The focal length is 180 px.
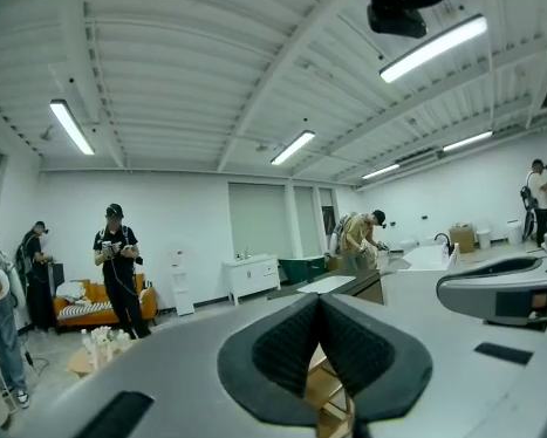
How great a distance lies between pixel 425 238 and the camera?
3940 mm

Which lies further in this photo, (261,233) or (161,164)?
(261,233)

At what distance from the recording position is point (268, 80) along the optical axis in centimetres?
150.2

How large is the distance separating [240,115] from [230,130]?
0.430 m

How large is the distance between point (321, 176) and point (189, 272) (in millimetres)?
4022

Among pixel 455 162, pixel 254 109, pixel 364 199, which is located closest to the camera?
pixel 254 109

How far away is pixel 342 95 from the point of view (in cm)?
186.8

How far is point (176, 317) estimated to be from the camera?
2.705 meters

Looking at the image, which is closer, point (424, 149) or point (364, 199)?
point (424, 149)

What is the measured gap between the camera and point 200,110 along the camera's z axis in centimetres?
208.1

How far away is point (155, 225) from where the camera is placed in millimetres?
3125

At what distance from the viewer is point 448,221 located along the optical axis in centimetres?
335.5

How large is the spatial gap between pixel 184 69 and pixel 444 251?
3259 millimetres

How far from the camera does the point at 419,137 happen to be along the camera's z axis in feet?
9.132

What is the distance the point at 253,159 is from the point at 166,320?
335.7 cm

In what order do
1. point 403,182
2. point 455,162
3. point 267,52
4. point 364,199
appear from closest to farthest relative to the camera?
point 267,52 → point 455,162 → point 403,182 → point 364,199

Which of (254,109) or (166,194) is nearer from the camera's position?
(254,109)

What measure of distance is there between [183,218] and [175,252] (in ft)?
2.201

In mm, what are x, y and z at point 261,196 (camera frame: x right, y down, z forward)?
(-291, -552, 4336)

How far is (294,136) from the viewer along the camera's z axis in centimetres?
288.9

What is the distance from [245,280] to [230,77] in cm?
313.0

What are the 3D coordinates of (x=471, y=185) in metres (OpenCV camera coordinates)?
(4.936, -0.818, 2.705)

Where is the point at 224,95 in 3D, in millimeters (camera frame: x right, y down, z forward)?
(-643, -1438, 1863)
